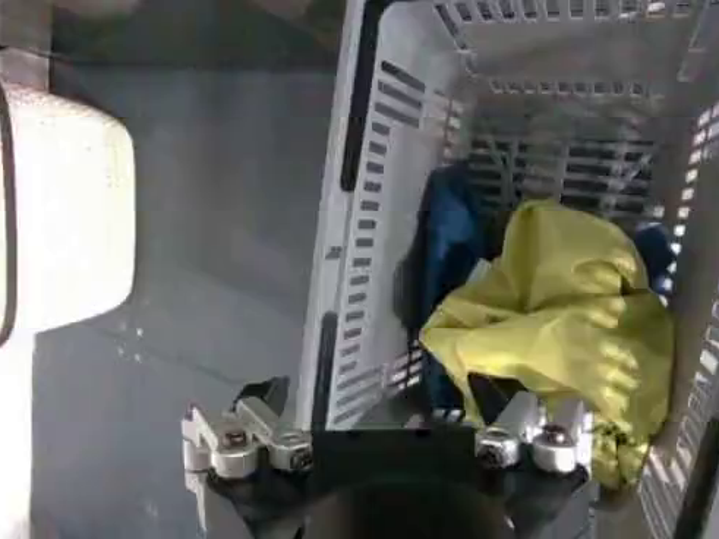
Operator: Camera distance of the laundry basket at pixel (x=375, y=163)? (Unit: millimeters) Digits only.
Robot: 362
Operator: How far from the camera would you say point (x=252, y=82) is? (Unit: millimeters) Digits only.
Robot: 590
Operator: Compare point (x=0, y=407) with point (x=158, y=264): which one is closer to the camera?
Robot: point (x=158, y=264)
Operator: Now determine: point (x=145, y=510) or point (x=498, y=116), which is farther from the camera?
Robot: point (x=145, y=510)
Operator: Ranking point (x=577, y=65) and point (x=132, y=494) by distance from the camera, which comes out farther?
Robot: point (x=132, y=494)
